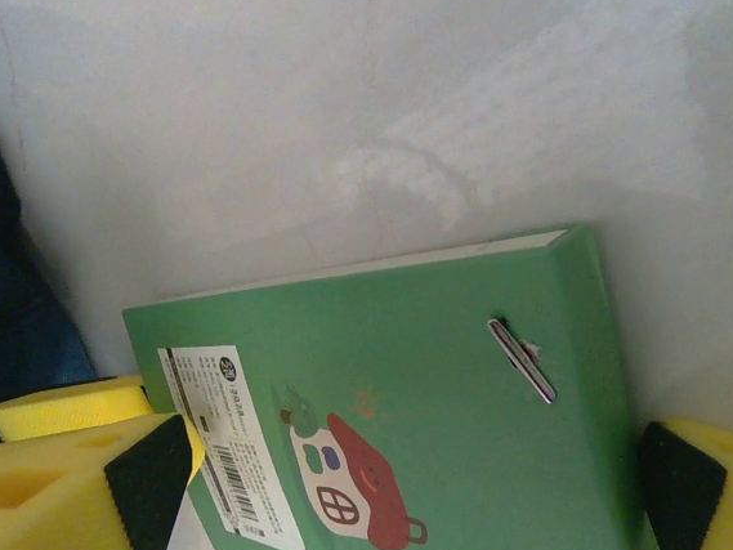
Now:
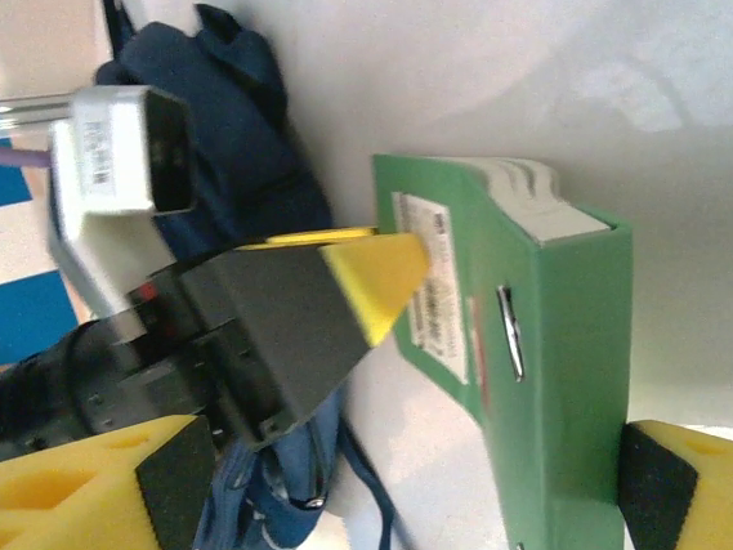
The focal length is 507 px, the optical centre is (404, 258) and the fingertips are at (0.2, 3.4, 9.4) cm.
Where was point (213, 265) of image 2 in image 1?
out of view
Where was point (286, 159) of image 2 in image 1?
[20, 286]
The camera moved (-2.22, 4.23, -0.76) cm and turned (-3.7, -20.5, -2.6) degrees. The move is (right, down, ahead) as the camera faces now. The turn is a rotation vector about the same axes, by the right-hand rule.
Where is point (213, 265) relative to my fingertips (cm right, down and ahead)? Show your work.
Match in image 1: out of view, so can't triangulate
Depth by eye ≈ 15.3 cm
Right of the camera = (x − centre x) × depth / focal length = (213 − 404) × 15.3 / 507 = -5.8 cm
Down from the camera = (y − centre y) × depth / focal length = (265 − 258) × 15.3 / 507 = 0.2 cm
From the fingertips = (right, down, depth) − fingertips = (-5.8, 0.2, 15.3) − (0.2, 3.4, 9.4) = (-6.0, -3.2, 5.9) cm
Between the fingers? no
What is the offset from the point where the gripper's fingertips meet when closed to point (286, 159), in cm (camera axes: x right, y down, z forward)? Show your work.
Match in image 1: (20, 286)
Lens distortion: small
Corrected for the turn = (20, 286) rotated by (3.7, 20.5, 2.6) degrees = (253, 240)
Shift in y = 240 − 159 = 81 px
Pixels from centre = 240 − 258 = -18 px
Depth = (focal length × move down − pixels from centre × move ahead) / shift = (507 × 4.23 − (-18) × (-0.76)) / 81 = (2144.61 − 13.68) / 81 = 2130.93 / 81 = 26.3 cm
Right of the camera = (x − centre x) × depth / focal length = (286 − 404) × 26.3 / 507 = -6.1 cm
Down from the camera = (y − centre y) × depth / focal length = (159 − 258) × 26.3 / 507 = -5.1 cm
From the fingertips = (right, down, depth) − fingertips = (-6.1, -5.1, 26.3) − (0.2, 3.4, 9.4) = (-6.3, -8.5, 16.9) cm
Between the fingers? no
